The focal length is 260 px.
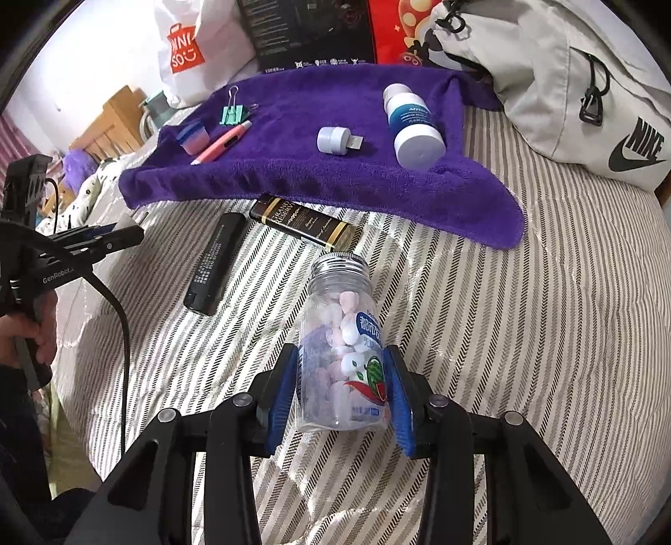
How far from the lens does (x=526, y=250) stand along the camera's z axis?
13.6 cm

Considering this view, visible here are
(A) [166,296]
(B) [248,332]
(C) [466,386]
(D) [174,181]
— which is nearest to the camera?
(C) [466,386]

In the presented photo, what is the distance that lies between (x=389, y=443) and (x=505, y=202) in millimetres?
148

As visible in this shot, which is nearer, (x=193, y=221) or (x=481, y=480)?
(x=481, y=480)

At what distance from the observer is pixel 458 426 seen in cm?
6.0

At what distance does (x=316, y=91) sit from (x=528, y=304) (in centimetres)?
31.9

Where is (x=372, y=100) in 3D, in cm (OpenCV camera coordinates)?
(3.4, -20.1, 22.7)

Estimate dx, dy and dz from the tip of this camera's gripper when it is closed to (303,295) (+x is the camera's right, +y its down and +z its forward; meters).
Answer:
(-0.023, -0.030, 0.021)

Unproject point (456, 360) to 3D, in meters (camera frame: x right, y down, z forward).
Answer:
(0.060, 0.039, 0.120)

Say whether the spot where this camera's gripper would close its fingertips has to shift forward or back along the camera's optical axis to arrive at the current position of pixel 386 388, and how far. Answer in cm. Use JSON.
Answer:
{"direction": "back", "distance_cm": 3.9}

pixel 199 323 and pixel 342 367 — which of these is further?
pixel 199 323

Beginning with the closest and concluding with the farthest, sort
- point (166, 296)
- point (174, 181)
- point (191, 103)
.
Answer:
point (166, 296) → point (174, 181) → point (191, 103)

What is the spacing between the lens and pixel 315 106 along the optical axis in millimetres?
240

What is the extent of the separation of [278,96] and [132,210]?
242 millimetres

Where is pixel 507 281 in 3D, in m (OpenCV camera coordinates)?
(0.100, -0.002, 0.132)

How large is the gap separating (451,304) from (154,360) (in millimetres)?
203

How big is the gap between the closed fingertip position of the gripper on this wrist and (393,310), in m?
0.04

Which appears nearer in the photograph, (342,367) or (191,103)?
(342,367)

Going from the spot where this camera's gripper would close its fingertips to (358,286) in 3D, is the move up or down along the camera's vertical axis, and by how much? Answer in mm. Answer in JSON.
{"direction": "up", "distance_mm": 36}

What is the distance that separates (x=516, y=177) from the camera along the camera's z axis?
0.16 m

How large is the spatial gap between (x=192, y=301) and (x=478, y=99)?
13.22 inches

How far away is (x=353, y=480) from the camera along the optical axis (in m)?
0.10

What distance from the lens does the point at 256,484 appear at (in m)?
0.10

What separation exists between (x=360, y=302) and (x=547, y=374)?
0.386ft

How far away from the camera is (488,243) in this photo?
139 millimetres

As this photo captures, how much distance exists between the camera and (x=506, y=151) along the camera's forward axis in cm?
17.9

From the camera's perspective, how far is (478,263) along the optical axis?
5.48 inches
